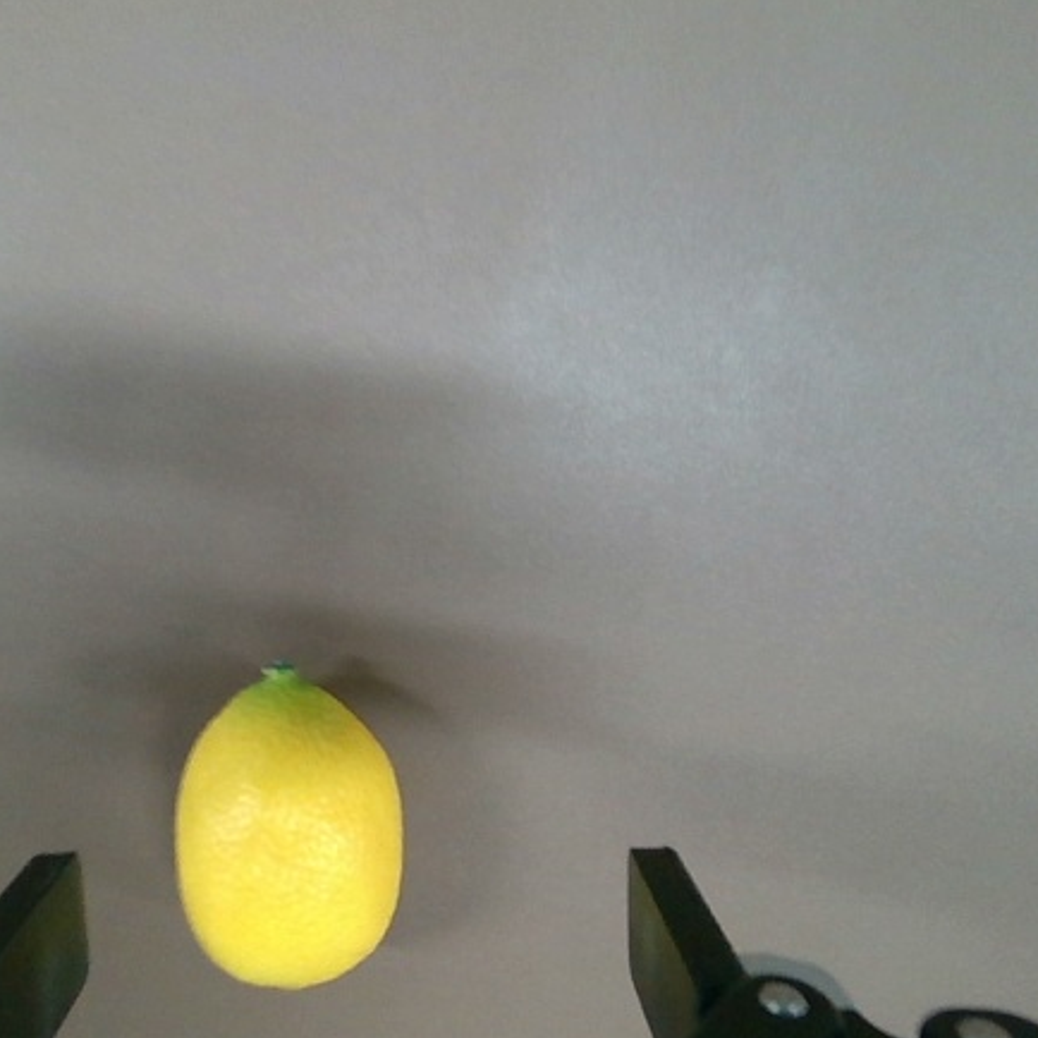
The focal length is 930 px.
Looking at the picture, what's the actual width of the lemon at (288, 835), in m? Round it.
0.05 meters
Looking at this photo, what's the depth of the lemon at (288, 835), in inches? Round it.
8 inches
